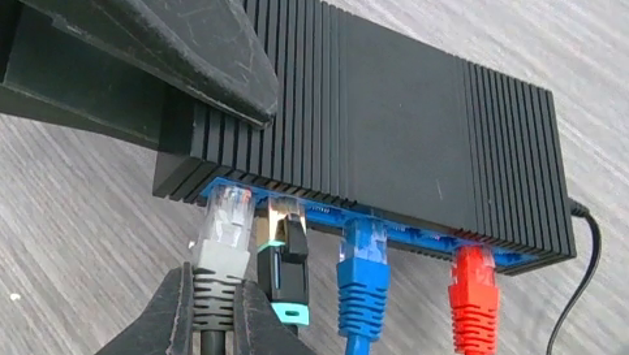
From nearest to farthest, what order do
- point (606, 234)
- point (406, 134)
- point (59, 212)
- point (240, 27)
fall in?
point (240, 27) → point (406, 134) → point (59, 212) → point (606, 234)

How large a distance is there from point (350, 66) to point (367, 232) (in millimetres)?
50

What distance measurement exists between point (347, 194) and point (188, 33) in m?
0.060

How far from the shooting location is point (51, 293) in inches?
8.04

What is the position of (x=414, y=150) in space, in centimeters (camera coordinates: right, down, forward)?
(2.9, -0.8, 17.3)

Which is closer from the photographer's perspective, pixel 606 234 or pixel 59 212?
pixel 59 212

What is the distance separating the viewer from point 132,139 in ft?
0.522

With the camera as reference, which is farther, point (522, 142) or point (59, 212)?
point (59, 212)

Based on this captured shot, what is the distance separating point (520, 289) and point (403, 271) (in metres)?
0.053

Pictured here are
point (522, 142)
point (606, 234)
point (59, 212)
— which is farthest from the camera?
point (606, 234)

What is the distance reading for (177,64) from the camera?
0.416 ft

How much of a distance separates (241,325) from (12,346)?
130 mm

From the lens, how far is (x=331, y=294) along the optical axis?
0.234m

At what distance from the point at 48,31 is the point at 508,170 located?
0.465 feet

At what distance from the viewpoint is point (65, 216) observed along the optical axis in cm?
22.4

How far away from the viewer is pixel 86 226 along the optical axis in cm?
22.4

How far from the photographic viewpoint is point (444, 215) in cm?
17.0

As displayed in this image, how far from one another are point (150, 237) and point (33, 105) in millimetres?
98

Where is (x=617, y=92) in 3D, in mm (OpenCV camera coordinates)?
(171, -47, 356)

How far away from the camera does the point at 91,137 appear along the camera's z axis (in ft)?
0.823

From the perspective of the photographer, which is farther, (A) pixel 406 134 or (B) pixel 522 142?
(B) pixel 522 142

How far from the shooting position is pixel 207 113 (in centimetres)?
14.2

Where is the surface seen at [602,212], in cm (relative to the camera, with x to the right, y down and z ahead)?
(13.9, 1.8, 29.8)
